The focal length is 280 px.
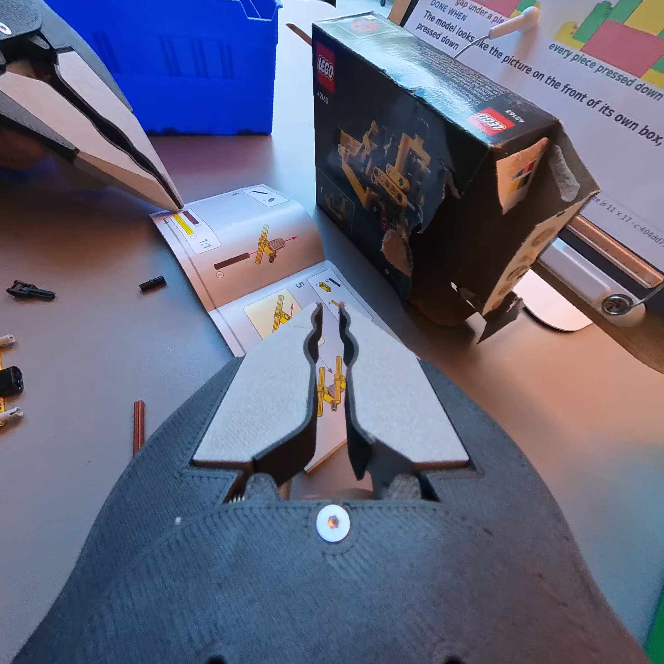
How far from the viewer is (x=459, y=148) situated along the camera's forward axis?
12.1 cm

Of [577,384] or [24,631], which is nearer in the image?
[24,631]

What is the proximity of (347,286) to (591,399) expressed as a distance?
19.4cm

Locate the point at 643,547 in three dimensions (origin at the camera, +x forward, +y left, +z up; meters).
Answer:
(0.155, -0.173, -0.120)

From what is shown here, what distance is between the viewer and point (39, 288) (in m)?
0.183

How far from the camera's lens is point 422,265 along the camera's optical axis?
188 millimetres

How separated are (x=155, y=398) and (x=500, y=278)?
0.645 ft

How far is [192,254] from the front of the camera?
0.181m

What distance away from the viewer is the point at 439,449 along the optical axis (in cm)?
6.7

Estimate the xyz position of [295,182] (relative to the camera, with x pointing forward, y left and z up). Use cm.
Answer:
(28.2, 3.7, 15.1)

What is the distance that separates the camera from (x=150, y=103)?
0.861 ft

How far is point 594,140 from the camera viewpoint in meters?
0.157

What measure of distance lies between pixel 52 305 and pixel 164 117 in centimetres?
21.8

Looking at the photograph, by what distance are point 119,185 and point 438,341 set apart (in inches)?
9.99

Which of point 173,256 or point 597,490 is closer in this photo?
point 597,490

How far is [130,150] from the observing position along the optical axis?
199 millimetres

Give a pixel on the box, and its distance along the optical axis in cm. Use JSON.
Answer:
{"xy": [413, 172], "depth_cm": 15.2}

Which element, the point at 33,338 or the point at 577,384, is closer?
the point at 33,338
